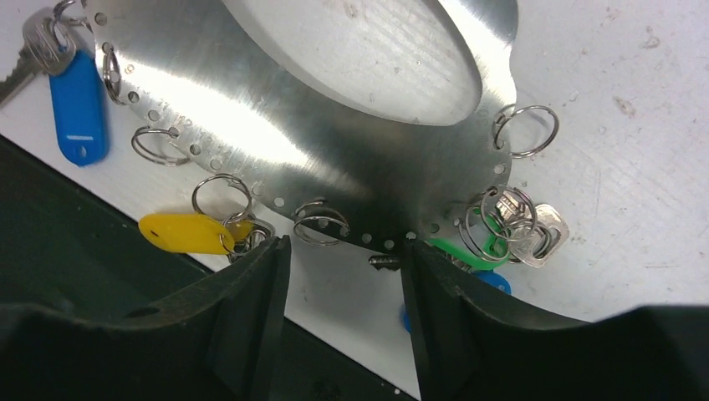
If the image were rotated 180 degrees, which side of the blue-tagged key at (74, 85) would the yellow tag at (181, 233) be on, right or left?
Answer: left
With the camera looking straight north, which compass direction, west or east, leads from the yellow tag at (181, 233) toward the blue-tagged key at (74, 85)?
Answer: west
